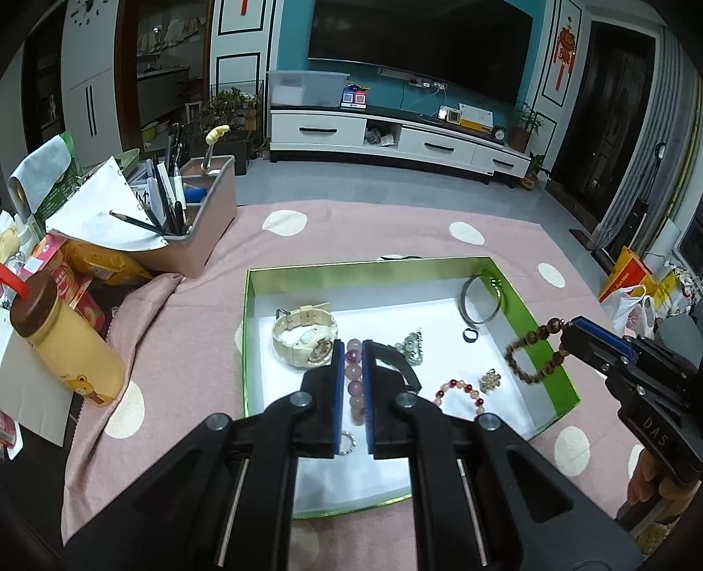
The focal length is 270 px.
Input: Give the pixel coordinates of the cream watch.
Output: (303,336)
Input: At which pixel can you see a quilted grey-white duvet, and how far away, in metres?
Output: not in view
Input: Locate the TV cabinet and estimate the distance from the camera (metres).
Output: (396,136), 1.63 metres
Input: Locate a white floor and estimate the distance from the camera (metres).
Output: (543,391), 0.21 metres
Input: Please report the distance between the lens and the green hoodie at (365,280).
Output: can't see any green hoodie
